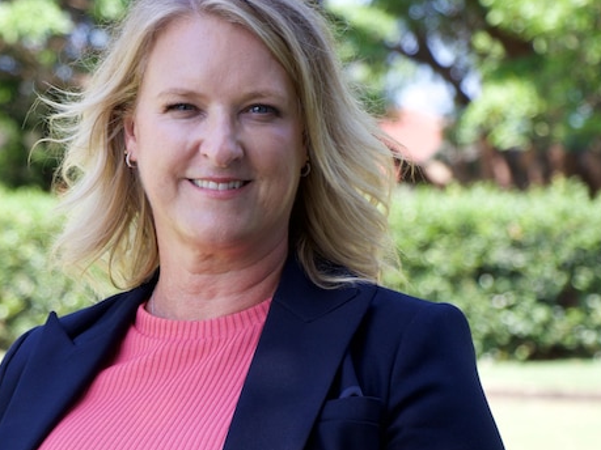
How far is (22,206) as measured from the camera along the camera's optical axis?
1652 centimetres

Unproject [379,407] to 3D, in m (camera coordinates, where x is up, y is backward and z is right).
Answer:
(-0.30, -2.21, 0.13)

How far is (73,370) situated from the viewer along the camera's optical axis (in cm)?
262

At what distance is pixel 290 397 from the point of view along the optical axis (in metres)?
2.27

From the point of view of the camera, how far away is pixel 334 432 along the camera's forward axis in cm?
219

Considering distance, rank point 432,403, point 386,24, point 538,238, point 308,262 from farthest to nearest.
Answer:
point 386,24, point 538,238, point 308,262, point 432,403

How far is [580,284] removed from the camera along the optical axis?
15540mm

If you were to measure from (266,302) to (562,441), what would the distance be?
8395 millimetres

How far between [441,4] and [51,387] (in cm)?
2138

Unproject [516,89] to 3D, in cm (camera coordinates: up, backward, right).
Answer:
(190, -1905, 303)

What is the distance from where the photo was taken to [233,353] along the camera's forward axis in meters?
2.54

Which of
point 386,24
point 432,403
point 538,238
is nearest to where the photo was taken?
point 432,403

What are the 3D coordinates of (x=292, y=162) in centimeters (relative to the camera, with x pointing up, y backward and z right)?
(12, -261, -2)

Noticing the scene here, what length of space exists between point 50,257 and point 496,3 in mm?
15263

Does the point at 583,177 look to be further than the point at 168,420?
Yes

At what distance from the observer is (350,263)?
2704 mm

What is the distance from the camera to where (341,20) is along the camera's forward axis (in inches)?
163

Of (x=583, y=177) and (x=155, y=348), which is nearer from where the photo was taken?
(x=155, y=348)

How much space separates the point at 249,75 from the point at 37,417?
2.53 feet

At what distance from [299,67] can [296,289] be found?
42cm

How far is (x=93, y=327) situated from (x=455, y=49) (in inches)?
877

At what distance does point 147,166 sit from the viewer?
2.69 meters

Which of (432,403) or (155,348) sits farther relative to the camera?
(155,348)
